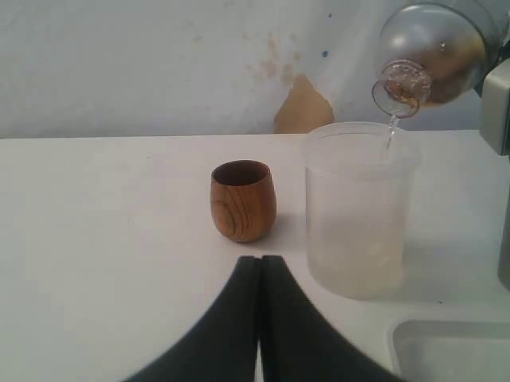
**Would a left-to-right scan of this photo reach the frosted plastic cup located at x=360, y=177 before the wooden cup located at x=243, y=198?
1) yes
2) no**
2) no

**If the frosted plastic cup located at x=360, y=177 and the wooden cup located at x=243, y=198 traded places in a tray, with the frosted plastic cup located at x=360, y=177 moving to where the wooden cup located at x=243, y=198 is, which way in the image would the frosted plastic cup located at x=360, y=177 move, right or left?
1) left
2) right**
1) left

